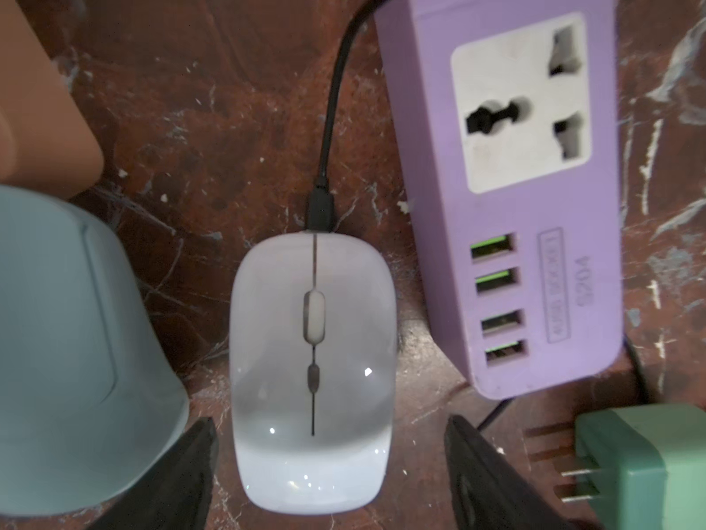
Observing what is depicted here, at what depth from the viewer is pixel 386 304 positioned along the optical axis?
99mm

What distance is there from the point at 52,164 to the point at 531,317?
0.146m

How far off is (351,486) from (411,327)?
0.060 meters

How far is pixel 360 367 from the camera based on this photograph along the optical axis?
0.098m

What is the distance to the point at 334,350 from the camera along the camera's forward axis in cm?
9.6

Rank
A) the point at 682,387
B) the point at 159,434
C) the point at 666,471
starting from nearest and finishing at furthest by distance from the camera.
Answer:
the point at 159,434, the point at 666,471, the point at 682,387

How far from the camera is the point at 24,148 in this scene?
70 millimetres

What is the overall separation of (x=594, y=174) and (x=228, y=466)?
0.166 m

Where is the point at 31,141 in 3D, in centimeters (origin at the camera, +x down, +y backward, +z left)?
(-3.0, -7.1, 8.5)

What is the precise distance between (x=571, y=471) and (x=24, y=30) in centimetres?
24.7

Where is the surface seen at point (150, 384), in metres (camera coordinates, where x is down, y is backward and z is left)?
(0.035, -0.088, 0.063)

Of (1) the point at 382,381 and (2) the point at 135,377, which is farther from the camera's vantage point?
(1) the point at 382,381

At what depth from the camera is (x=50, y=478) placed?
7.2 cm

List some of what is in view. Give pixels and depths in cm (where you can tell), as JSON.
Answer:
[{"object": "black cable plug", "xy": [319, 211]}, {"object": "wireless mouse", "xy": [313, 367], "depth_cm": 9.5}, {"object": "orange strip", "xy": [0, 91], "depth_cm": 6.8}, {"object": "purple power strip", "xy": [505, 206], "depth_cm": 8.5}, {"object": "light blue mouse", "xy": [23, 344], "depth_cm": 6.1}]

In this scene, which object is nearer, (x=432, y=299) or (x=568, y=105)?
(x=568, y=105)

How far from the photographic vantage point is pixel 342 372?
0.318 feet

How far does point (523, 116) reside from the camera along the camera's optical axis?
8.1cm

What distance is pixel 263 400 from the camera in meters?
0.096
